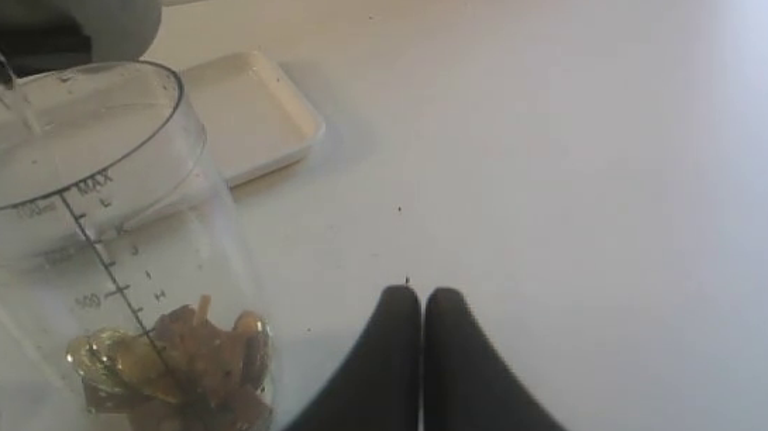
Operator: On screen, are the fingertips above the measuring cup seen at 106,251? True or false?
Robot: False.
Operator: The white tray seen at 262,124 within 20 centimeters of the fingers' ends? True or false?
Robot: False.
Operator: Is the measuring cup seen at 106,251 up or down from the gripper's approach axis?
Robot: Down.
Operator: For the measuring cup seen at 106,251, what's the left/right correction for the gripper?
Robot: Left by 9.1 centimeters.
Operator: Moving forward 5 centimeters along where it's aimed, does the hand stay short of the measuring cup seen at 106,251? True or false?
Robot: True.
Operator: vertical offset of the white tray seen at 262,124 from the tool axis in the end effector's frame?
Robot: Down by 7.3 centimeters.
